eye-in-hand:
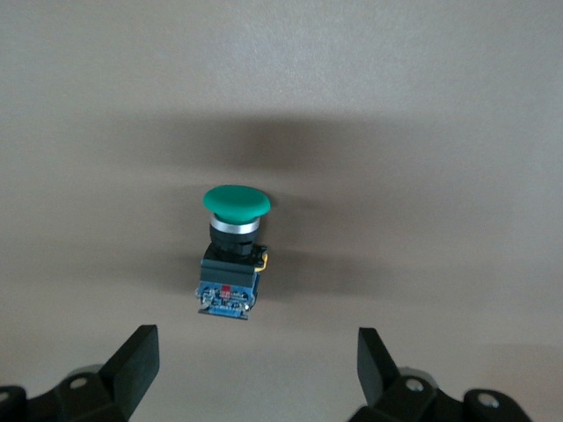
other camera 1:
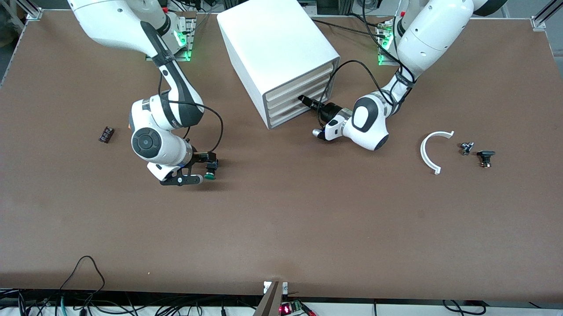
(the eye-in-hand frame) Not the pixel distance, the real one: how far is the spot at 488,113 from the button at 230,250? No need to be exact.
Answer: 0.17 meters
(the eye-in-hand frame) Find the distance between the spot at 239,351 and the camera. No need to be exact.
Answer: 0.26 meters
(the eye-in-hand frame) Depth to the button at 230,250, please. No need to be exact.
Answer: 0.20 meters
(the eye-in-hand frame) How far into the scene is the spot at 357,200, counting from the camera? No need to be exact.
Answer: 0.21 meters
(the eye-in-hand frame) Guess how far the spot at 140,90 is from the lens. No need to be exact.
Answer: 0.20 meters
